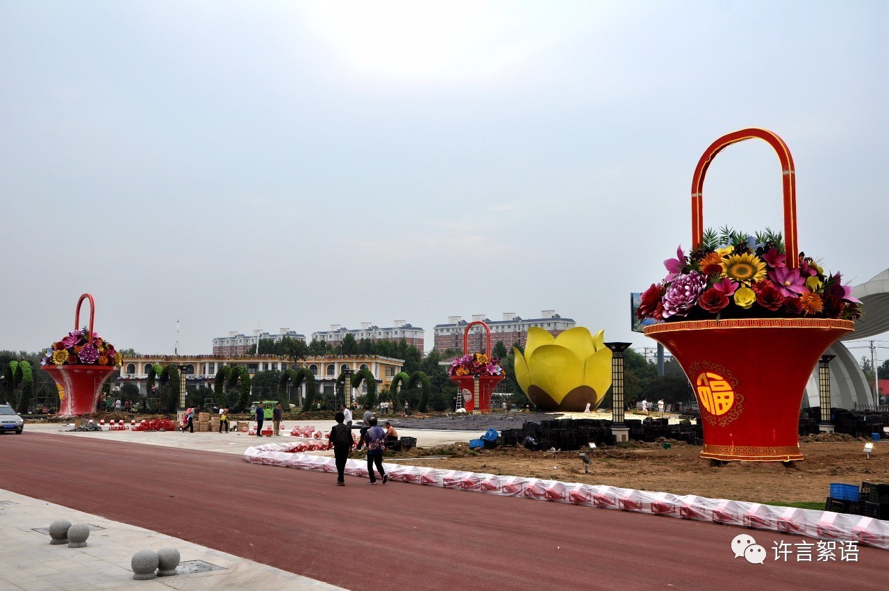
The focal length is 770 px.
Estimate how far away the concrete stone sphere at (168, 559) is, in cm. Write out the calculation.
Edge pixels: (168, 546), (168, 575)
Real span ≈ 30.9 cm
Span in the image = 575 - 546 = 29 px
Distance = focal length · real span / span in the image = 770 · 30.9 / 29 = 820.4 cm
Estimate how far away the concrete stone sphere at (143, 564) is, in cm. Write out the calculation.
Edge pixels: (144, 549), (144, 579)
Real span ≈ 31.5 cm
Span in the image = 579 - 549 = 30 px
Distance = focal length · real span / span in the image = 770 · 31.5 / 30 = 808.5 cm
